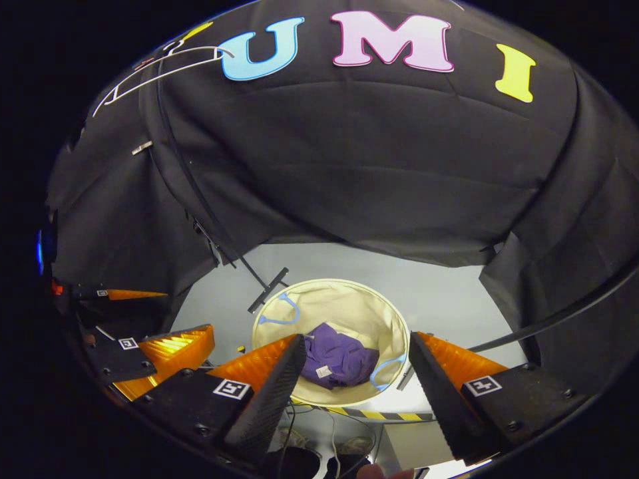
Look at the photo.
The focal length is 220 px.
Of the two, the point at (185, 322) and the point at (534, 204), the one nearest the camera is the point at (534, 204).
Seen from the camera, of the point at (389, 237) and the point at (511, 128) the further one is the point at (389, 237).
The point at (465, 340) sits 677 mm from the camera.
In terms of distance to the camera, between the point at (499, 322) and the point at (233, 293) the larger belongs to the point at (233, 293).
A straight line from the point at (511, 128) to the point at (534, 204) would be 433 mm long.
